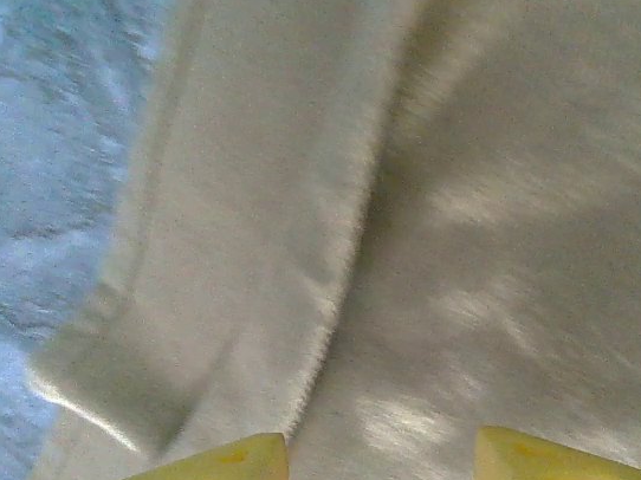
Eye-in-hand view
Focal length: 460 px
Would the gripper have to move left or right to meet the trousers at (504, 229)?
Right
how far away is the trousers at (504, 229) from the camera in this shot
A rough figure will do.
About 10 cm
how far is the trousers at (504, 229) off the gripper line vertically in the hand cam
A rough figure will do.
Up 4 cm
